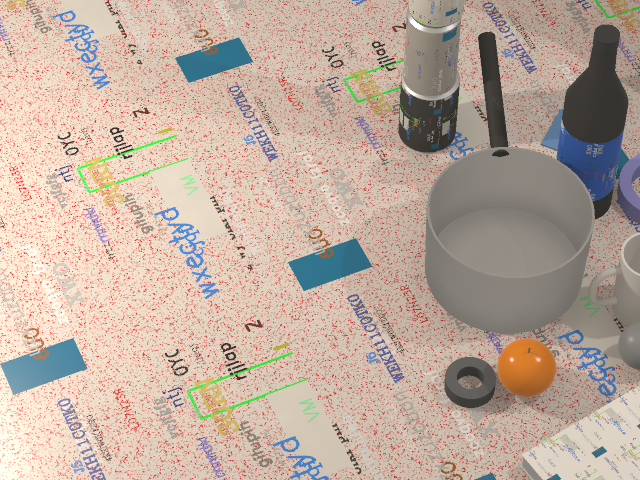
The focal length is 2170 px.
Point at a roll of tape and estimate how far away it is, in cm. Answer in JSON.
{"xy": [466, 394], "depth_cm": 253.5}
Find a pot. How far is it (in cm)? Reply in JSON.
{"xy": [506, 228], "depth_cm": 270.6}
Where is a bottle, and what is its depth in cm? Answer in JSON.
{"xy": [595, 121], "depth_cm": 257.0}
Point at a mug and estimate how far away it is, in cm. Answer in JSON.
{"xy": [624, 284], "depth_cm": 257.0}
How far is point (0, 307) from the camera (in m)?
2.632
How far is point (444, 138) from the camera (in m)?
2.767
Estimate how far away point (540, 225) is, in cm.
270.9
